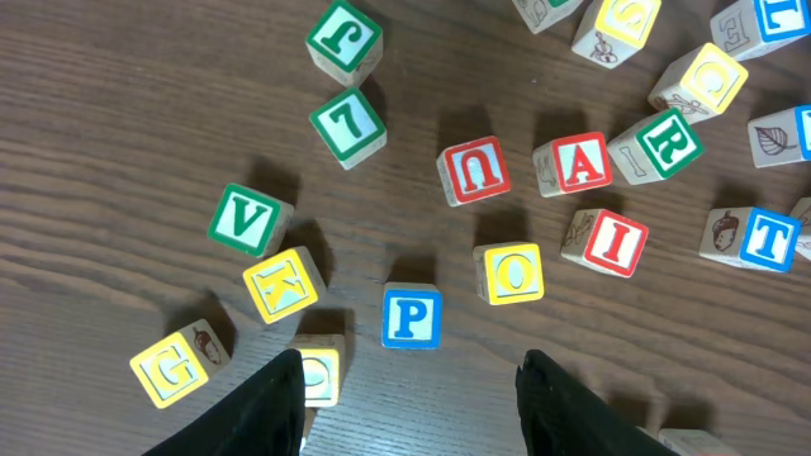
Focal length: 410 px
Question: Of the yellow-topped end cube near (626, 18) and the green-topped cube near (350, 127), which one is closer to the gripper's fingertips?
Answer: The green-topped cube

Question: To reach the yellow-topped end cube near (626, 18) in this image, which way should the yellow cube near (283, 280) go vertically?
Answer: Up

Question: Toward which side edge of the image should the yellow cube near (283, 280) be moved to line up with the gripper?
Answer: Right

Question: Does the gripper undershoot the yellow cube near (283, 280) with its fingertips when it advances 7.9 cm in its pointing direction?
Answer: Yes

